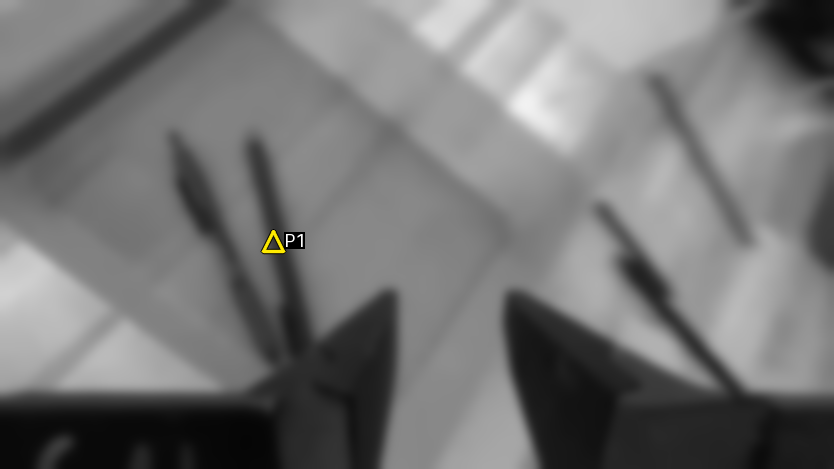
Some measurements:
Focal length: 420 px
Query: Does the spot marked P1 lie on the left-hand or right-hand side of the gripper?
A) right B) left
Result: B)
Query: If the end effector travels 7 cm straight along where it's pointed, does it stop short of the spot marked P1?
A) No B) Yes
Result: B)
